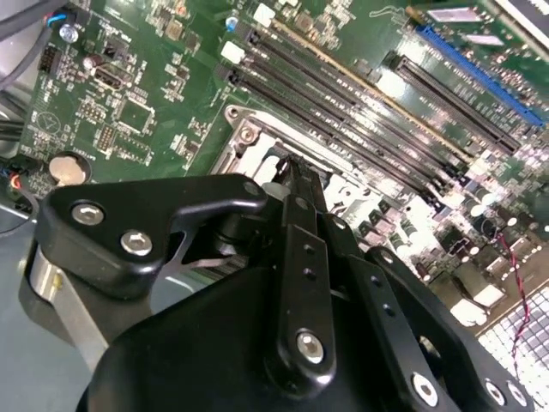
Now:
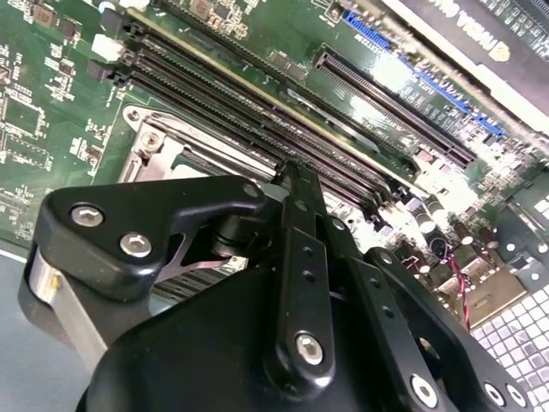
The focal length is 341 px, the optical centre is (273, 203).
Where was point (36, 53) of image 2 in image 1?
[159, 61]
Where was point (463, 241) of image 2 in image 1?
[509, 222]
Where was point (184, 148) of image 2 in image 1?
[276, 142]
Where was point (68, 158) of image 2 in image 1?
[167, 153]
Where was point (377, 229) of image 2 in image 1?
[436, 213]
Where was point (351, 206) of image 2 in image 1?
[411, 193]
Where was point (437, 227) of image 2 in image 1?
[484, 211]
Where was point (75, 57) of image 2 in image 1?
[192, 63]
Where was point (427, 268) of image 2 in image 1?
[476, 249]
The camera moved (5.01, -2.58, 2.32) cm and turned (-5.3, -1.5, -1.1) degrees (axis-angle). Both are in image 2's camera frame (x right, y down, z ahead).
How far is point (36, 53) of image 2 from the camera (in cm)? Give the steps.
Match in image 1: (159, 61)
Lens distortion: small
With the camera's turn undone = (159, 61) rotated by (5.3, 1.5, 1.1) degrees = (167, 22)
Parallax in x = 167 - 36 = 131 px
Pixels from centre = 167 - 273 = -106 px
Depth = (focal length × move right - pixels from centre × move ahead) / parallax = (341 × 5.01 - (-106) × 2.32) / 131 = (1708.41 - (-245.92)) / 131 = 1954.33 / 131 = 14.9 cm
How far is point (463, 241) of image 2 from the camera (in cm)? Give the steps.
Match in image 1: (509, 222)
Lens distortion: small
With the camera's turn undone = (509, 222) rotated by (5.3, 1.5, 1.1) degrees = (522, 195)
Parallax in x = 522 - 463 = 59 px
Pixels from centre = 522 - 273 = 249 px
Depth = (focal length × move right - pixels from centre × move ahead) / parallax = (341 × 5.01 - 249 × 2.32) / 59 = (1708.41 - 577.68) / 59 = 1130.73 / 59 = 19.2 cm
